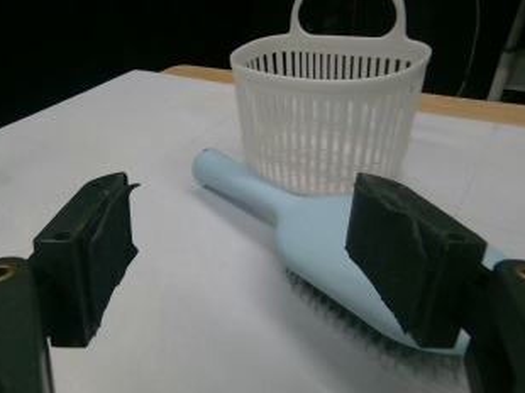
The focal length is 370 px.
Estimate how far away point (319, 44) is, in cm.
30.0
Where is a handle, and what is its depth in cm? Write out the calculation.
Position in the image: (222, 175)
Endpoints: (233, 199), (249, 171)
Size in the image = √((249 - 233)² + (199 - 171)²) = 32 px
Real size ≈ 2.3 cm
Distance from the camera = focal length · real size / size in the image = 370 · 2.3 / 32 = 26.6 cm
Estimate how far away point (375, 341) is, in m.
0.179
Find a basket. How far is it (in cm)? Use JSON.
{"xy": [327, 88], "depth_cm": 21.8}
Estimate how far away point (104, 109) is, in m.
0.493
